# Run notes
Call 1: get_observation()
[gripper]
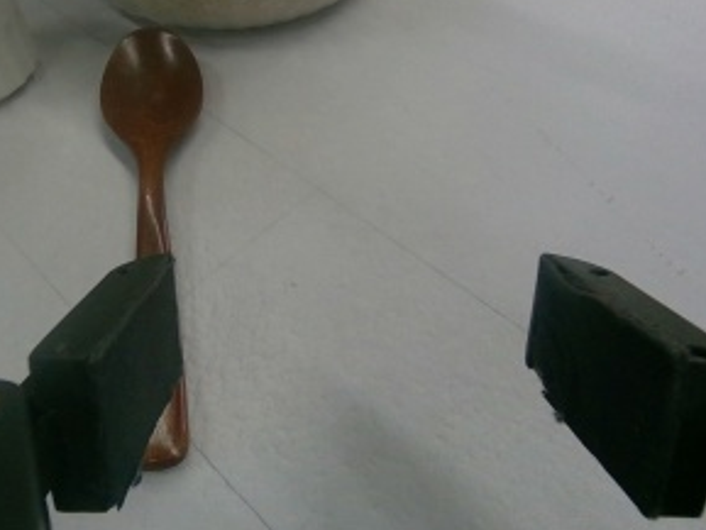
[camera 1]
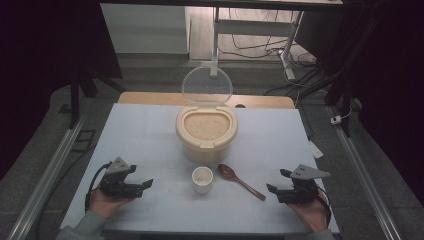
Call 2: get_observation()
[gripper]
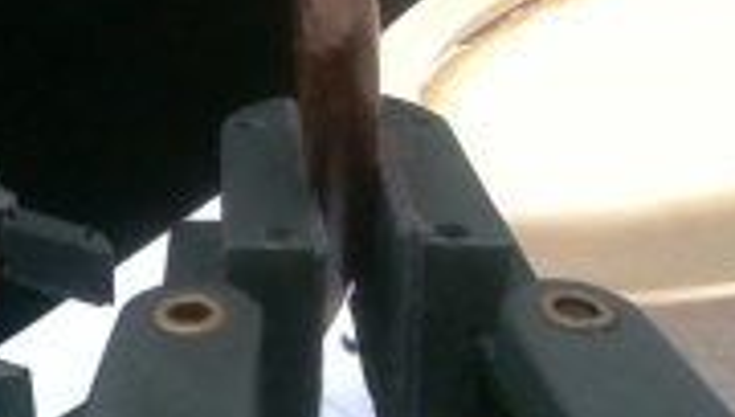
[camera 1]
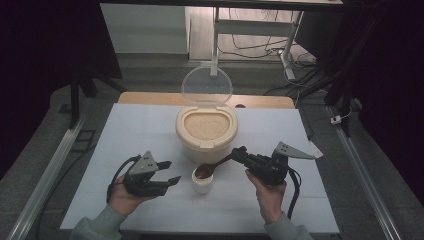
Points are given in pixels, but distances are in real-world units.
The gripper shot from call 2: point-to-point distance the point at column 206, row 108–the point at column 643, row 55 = 1.12m
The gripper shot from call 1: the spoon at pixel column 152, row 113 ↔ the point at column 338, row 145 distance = 0.07m
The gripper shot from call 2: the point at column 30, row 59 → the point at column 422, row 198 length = 1.20m
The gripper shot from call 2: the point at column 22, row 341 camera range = 0.54m
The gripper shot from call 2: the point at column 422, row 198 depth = 0.09m
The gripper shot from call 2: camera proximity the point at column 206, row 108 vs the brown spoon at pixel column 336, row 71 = the brown spoon at pixel column 336, row 71
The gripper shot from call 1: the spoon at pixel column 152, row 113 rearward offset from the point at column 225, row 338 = 0.04m
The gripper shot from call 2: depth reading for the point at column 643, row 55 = 0.27m
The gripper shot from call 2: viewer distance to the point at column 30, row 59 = 1.17m
